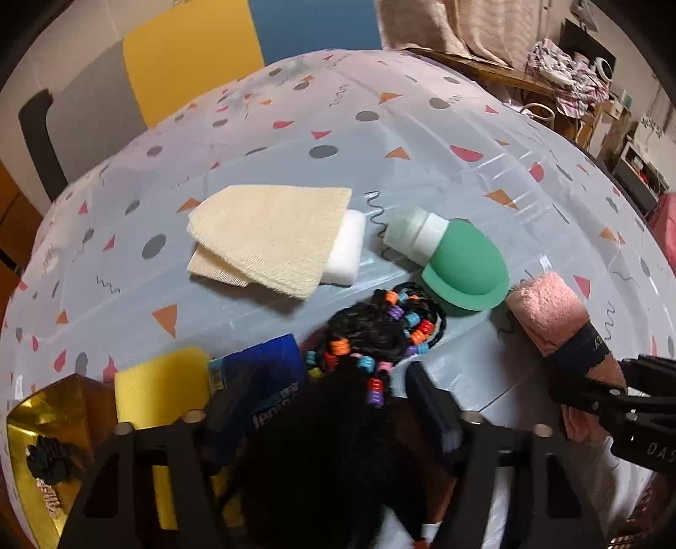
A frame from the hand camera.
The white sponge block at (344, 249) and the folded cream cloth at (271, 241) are 0.05 meters apart.
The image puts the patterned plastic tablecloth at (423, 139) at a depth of 0.24 meters.
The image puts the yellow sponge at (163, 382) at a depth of 0.12 meters.
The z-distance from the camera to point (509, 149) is 0.23 meters.
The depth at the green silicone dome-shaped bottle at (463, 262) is 0.14 meters.
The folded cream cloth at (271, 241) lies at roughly 0.15 meters from the camera.
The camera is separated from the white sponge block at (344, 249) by 0.16 meters.
